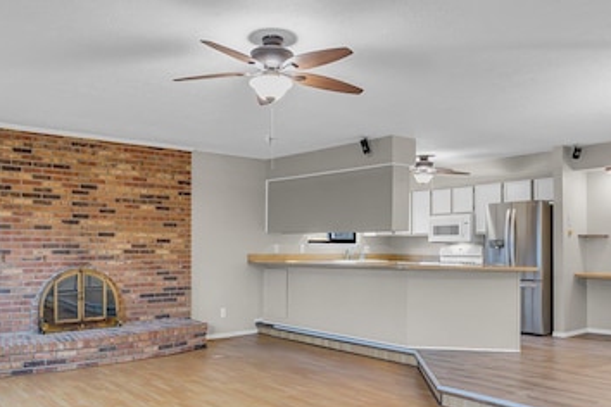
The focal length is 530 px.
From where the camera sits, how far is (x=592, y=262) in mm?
7364

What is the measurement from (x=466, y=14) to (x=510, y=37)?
0.48 meters

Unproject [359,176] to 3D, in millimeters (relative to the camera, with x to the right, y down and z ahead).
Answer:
(649, -307, 6627)

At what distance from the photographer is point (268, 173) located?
7.83 metres

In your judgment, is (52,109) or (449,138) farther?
(449,138)

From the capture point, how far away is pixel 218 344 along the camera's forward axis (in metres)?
6.68

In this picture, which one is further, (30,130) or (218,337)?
(218,337)

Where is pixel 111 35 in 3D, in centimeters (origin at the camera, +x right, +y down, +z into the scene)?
(-119, -101, 325)

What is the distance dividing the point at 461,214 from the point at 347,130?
2.86 m

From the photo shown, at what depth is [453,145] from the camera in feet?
22.2

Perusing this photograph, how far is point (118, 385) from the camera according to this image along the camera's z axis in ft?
15.1

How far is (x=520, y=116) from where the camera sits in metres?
5.36

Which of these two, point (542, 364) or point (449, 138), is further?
point (449, 138)

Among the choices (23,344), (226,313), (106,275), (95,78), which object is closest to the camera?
(95,78)

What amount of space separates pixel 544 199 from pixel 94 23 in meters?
5.99

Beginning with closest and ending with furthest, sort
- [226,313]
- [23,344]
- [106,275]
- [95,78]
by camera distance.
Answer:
1. [95,78]
2. [23,344]
3. [106,275]
4. [226,313]

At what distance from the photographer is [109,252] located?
20.2ft

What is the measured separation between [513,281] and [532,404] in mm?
2013

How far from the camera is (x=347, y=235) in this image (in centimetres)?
867

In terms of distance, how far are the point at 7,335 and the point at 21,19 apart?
364 cm

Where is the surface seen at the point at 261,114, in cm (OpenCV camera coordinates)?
(-44, -85, 525)

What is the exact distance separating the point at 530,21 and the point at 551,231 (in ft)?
14.8

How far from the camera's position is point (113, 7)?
288 cm
